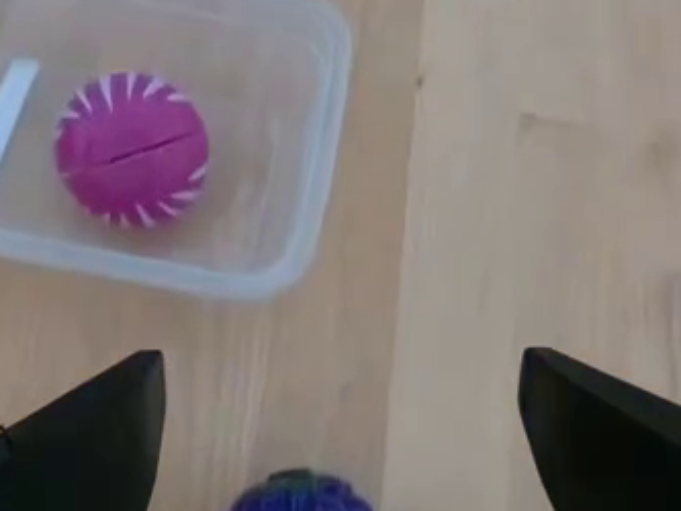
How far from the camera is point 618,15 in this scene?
1.103ft

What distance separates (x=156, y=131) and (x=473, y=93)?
5.96 inches

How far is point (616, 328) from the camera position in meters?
0.277

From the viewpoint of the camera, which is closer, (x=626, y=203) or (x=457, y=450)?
(x=457, y=450)

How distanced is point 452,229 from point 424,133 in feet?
0.150

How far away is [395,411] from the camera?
0.249 m

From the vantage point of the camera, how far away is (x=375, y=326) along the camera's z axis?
0.259 meters

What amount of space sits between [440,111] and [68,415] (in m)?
0.250

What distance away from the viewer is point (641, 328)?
0.915 feet

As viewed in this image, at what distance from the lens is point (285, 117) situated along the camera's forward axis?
0.285 meters

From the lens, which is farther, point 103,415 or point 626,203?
point 626,203

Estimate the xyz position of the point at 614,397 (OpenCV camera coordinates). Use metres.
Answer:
(0.034, 0.018, 0.087)

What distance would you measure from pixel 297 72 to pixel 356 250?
8.7 cm

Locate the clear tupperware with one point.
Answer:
(295, 43)

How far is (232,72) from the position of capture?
28.8 centimetres

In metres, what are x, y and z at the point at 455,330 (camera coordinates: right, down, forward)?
(0.044, 0.029, 0.264)

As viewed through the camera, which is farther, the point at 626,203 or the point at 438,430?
the point at 626,203

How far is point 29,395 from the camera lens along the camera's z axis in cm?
22.7
